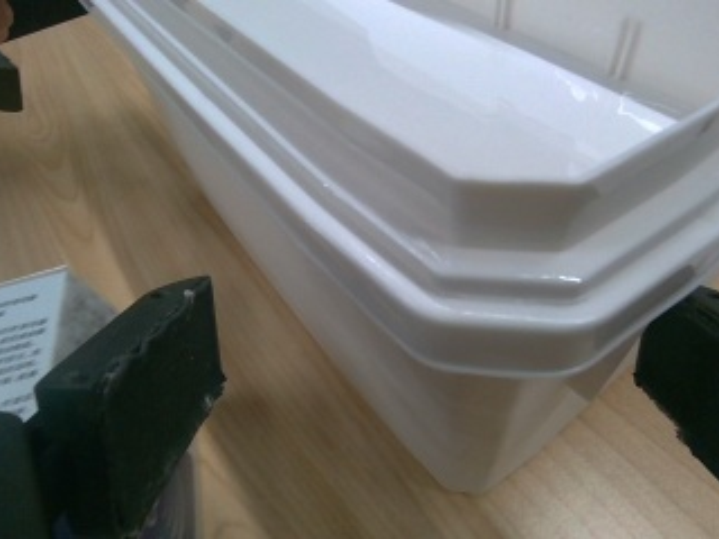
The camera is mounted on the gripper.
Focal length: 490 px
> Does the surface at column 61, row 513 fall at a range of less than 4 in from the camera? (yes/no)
yes
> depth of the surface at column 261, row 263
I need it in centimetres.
22.9
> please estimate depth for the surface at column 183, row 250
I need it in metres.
0.252
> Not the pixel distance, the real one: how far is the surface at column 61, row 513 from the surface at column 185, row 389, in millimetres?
22
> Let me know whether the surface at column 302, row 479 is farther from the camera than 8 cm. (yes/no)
yes
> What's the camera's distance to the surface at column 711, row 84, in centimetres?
19.5
